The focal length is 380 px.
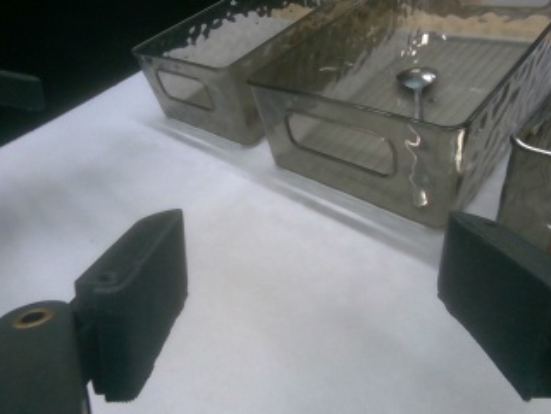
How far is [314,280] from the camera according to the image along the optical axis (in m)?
0.226

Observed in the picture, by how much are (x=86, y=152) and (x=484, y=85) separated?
15.75 inches

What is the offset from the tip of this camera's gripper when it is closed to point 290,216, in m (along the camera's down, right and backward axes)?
(0.000, 0.001, -0.156)

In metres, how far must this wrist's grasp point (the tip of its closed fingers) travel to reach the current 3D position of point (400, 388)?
0.110

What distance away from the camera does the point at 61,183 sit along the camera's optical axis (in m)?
0.375

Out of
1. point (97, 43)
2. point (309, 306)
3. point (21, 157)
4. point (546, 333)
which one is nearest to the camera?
point (546, 333)

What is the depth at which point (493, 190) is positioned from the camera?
9.46 inches

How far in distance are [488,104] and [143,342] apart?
188 millimetres

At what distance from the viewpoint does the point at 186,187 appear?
0.323 m

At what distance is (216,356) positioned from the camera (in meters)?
0.206

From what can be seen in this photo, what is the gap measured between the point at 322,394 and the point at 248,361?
0.043 meters

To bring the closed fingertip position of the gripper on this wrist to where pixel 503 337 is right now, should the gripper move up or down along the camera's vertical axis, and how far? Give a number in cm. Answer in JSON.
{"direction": "down", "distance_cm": 2.0}

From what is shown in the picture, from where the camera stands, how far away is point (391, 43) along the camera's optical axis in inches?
14.92

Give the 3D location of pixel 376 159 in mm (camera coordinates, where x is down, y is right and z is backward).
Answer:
(-35, 75, -279)

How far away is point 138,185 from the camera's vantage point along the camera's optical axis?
0.341 metres

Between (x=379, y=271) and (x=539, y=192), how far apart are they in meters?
0.090

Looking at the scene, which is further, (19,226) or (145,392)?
(19,226)

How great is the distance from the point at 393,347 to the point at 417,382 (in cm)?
1.9

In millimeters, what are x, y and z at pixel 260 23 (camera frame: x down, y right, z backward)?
(-235, -19, -479)

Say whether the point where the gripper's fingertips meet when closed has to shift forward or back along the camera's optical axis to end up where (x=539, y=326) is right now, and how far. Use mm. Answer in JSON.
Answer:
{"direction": "back", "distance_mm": 45}

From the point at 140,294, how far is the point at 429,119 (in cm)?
29.4

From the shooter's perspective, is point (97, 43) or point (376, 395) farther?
point (97, 43)

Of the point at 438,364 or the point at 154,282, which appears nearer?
the point at 154,282

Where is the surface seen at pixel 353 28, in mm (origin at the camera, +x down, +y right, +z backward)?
(-157, 69, -328)

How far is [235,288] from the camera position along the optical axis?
0.771ft

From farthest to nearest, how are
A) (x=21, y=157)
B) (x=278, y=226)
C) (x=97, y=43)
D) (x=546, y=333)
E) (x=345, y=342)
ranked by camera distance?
(x=97, y=43) → (x=21, y=157) → (x=278, y=226) → (x=345, y=342) → (x=546, y=333)

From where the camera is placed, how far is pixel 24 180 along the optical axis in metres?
0.398
